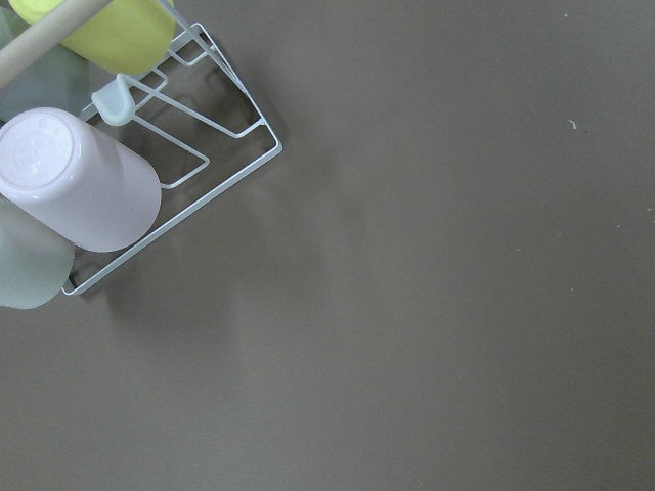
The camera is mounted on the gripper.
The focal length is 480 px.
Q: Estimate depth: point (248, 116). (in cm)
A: 40.3cm or so.
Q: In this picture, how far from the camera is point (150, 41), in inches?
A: Close to 12.5in.
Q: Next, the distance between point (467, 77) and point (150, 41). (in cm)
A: My estimate is 23.8cm.
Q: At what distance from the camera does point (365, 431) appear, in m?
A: Somewhere near 0.382m.
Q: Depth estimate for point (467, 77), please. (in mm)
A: Looks like 381mm.
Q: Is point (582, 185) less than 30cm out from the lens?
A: No
